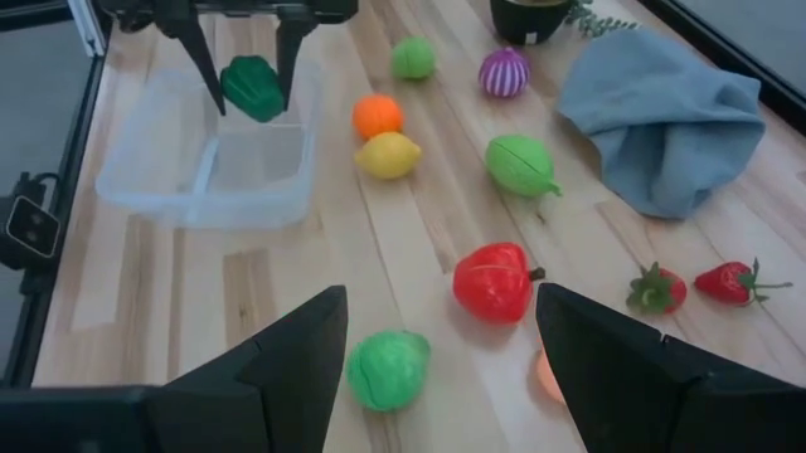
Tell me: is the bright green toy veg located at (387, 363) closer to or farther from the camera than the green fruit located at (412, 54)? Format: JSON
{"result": "closer"}
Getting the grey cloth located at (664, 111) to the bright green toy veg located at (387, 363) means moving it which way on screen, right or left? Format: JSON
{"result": "left"}
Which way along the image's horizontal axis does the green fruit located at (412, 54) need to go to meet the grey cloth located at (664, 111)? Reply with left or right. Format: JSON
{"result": "right"}
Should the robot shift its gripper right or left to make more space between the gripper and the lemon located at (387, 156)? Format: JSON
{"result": "right"}
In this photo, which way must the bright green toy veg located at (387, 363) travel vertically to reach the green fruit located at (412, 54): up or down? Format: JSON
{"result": "up"}
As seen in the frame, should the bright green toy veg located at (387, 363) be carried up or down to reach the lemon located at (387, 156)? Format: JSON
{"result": "up"}
